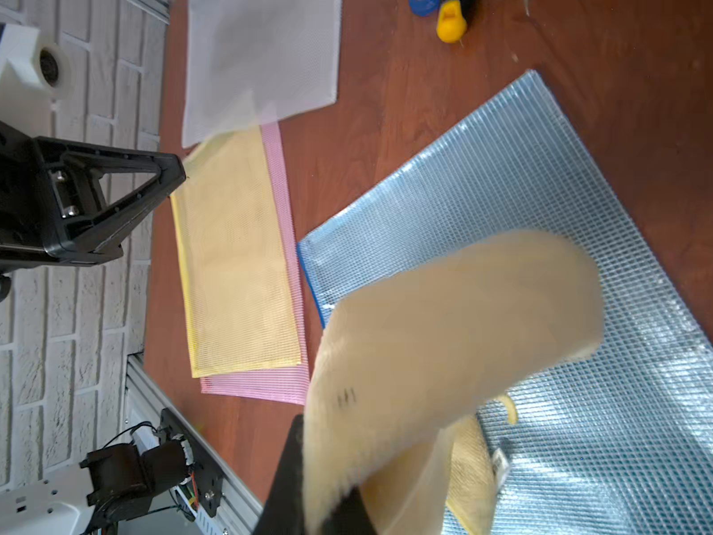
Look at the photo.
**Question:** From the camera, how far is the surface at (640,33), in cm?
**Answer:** 19.1

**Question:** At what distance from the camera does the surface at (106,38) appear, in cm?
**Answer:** 51.5

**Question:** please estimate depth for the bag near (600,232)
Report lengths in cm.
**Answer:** 20.1

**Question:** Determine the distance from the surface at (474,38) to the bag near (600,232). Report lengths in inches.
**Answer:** 6.2

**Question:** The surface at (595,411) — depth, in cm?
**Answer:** 20.2

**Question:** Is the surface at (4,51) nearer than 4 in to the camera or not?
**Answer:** no

